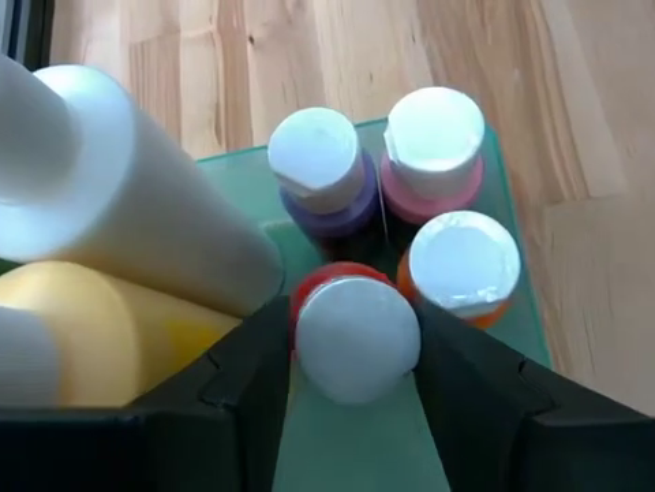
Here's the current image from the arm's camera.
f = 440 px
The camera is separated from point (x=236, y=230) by 0.160 m.
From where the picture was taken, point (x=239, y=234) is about 0.162 m away.
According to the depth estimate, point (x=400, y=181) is 0.137 m from the camera.
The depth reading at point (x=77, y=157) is 0.094 m.
